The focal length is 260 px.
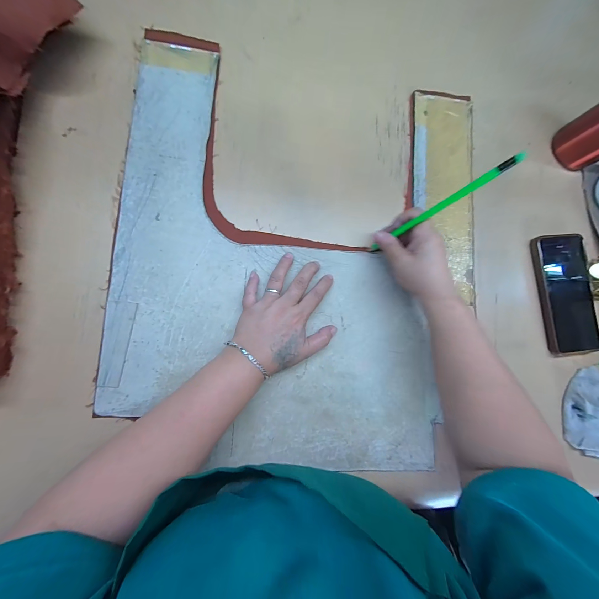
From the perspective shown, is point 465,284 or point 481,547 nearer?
point 481,547

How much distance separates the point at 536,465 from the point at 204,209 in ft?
1.408

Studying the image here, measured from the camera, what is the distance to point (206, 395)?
0.235 m

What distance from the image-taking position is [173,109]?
32.7cm

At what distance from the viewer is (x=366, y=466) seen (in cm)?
31.3

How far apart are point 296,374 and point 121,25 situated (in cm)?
49.4

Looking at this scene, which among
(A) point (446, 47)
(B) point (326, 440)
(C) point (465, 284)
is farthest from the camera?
(A) point (446, 47)

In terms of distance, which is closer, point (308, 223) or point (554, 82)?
point (308, 223)

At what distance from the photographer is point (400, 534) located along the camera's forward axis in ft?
0.590

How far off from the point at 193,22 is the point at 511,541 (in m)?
0.630

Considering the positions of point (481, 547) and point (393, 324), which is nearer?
point (481, 547)

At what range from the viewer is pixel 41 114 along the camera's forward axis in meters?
0.302

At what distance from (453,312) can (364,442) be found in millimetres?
188

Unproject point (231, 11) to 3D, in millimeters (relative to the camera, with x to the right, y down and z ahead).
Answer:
(-93, -397, 353)

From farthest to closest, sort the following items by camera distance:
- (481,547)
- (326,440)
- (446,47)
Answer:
(446,47) → (326,440) → (481,547)

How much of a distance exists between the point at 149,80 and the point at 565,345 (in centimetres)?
66.7

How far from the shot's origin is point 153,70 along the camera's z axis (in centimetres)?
32.8

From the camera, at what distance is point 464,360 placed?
0.853 ft

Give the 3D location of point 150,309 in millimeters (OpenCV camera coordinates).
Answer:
(-175, 12, 300)

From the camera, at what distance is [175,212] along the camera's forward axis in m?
0.313

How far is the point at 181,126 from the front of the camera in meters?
0.326

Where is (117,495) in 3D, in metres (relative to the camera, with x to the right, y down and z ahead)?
(-0.133, 0.143, 0.187)

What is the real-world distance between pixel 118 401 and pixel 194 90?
0.392 m
